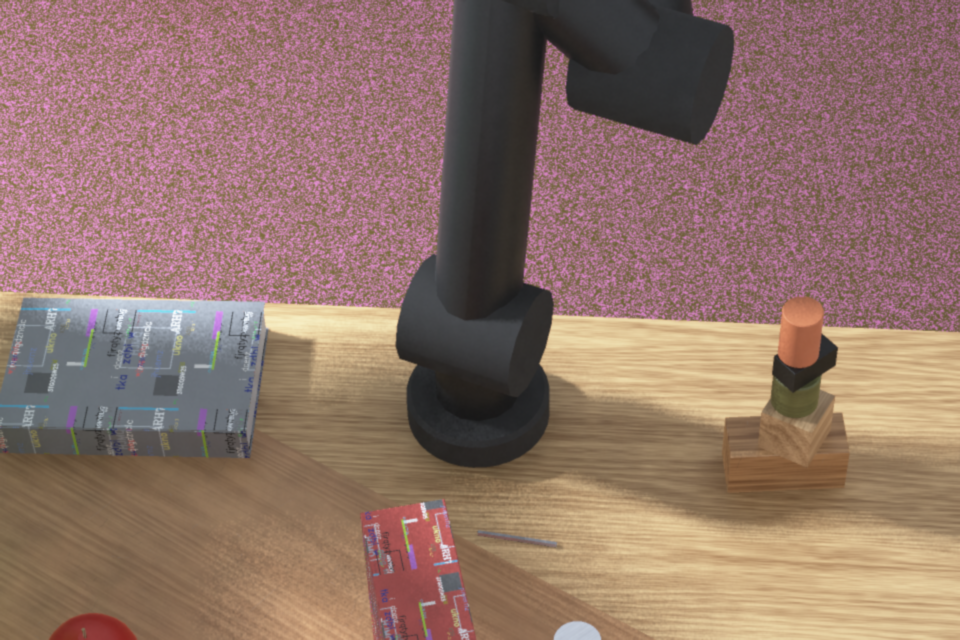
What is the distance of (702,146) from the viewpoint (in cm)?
324.3

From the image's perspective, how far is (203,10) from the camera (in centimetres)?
346.8

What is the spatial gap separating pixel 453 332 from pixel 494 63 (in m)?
0.25

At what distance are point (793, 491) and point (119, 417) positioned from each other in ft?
1.85

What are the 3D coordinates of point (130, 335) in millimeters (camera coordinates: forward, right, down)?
(1968, -302, 13)

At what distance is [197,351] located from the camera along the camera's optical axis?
1.95 metres

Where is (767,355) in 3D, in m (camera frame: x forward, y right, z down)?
(1.982, 0.250, 0.031)

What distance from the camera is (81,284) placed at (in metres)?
3.09

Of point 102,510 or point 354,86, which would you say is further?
point 354,86

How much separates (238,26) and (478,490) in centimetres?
169.7

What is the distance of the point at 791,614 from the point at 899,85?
1.66 meters

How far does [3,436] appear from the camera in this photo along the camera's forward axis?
191.3 cm

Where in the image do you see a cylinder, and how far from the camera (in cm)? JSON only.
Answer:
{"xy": [800, 331], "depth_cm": 174.0}

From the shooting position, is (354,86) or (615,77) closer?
(615,77)

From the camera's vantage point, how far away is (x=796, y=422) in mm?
1812

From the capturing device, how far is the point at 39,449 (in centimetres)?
192.4

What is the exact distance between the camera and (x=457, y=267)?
5.869 feet

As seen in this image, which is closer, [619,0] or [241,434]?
[619,0]
